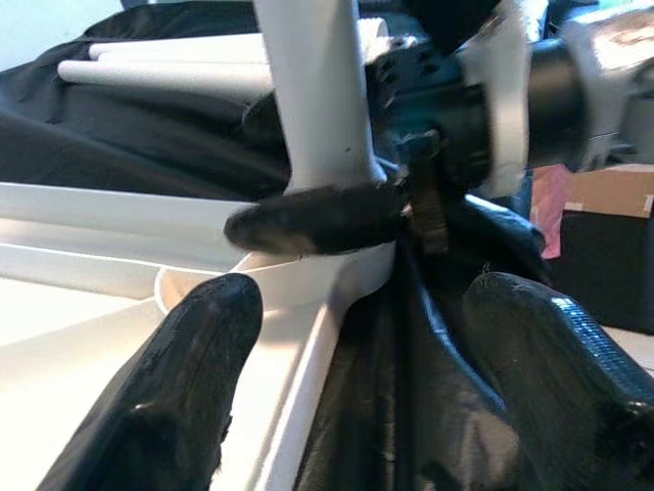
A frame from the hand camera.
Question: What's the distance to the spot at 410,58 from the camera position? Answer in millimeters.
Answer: Somewhere near 161mm.

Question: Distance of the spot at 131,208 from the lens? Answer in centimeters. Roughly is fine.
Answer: Somewhere near 26cm.

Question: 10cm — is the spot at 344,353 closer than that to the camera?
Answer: no

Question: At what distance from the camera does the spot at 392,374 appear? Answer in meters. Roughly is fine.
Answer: The depth is 0.17m.

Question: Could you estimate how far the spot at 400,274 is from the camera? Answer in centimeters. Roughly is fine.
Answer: The spot at 400,274 sits about 21cm away.

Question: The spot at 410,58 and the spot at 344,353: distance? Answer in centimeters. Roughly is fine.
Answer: Roughly 12cm.

